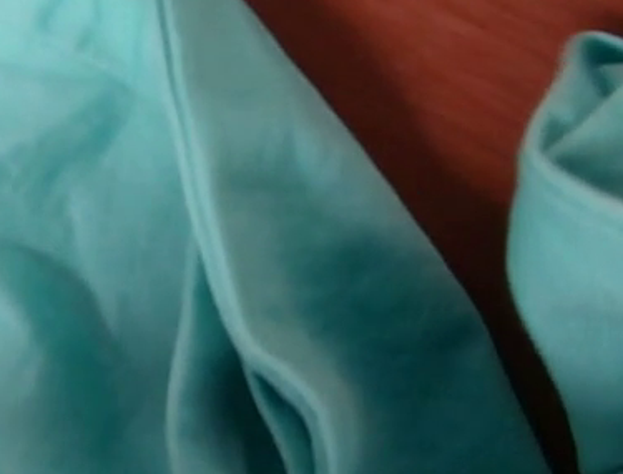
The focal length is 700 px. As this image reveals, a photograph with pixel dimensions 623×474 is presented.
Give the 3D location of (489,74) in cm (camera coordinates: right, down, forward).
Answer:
(2.7, -2.4, 10.0)

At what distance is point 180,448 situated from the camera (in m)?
0.10

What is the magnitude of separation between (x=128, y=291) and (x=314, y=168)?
36 millimetres

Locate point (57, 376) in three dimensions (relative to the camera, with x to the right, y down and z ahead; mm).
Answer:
(-41, 24, 108)

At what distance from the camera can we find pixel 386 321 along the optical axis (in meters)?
0.10

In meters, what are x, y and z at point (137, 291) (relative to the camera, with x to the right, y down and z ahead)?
(-0.027, 0.009, 0.108)

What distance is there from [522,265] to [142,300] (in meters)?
0.06

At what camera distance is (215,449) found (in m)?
0.10

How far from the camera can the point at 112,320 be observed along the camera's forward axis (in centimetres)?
10.9

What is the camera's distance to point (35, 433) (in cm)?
10.8

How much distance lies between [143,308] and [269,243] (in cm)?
2.5

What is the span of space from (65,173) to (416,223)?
0.06 metres

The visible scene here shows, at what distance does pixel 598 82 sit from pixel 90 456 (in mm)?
100

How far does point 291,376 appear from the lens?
9.3cm

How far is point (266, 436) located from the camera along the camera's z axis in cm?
10.4

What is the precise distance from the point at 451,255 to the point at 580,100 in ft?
0.10

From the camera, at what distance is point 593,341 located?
0.302ft

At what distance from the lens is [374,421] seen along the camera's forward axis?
99 millimetres
